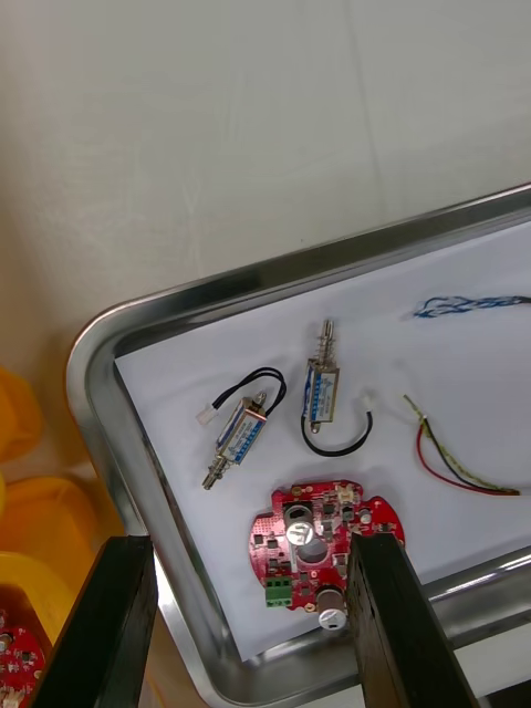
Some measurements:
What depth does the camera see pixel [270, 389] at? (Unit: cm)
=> Maybe 23.3 cm.
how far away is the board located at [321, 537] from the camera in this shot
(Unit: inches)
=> It's roughly 9.8 in from the lens.
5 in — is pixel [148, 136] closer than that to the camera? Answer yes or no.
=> no
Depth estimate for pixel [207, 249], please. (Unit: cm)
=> Estimated at 21.2 cm.
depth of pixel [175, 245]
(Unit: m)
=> Looks like 0.209 m.
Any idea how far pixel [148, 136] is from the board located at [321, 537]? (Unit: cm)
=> roughly 23.0 cm
